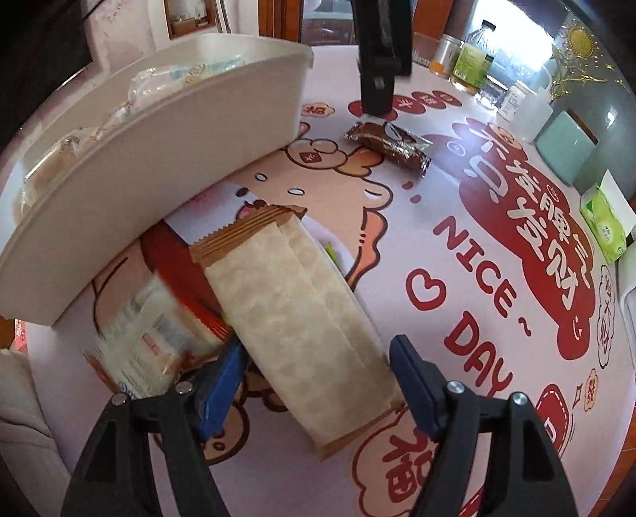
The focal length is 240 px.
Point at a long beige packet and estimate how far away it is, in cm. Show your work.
Pixel: (298, 318)
Edges: (251, 357), (351, 291)
Size in the image = sqrt((351 - 251)^2 + (357 - 291)^2) = 120 px
Actual size: about 5.5 cm
Depth = focal length * actual size / size in the image = 240 * 5.5 / 120 = 11.0 cm
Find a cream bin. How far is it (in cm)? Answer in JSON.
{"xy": [167, 159], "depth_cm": 11.4}
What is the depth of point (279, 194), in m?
0.17
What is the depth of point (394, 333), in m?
0.14
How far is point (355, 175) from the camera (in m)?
0.18
